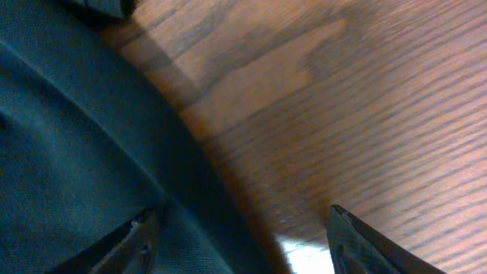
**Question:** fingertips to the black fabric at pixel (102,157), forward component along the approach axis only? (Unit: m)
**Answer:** 0.019 m.

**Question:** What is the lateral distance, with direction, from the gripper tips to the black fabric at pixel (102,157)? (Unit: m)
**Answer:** Left: 0.059 m.

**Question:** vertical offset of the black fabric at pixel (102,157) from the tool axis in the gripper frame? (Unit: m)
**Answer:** Up: 0.019 m.

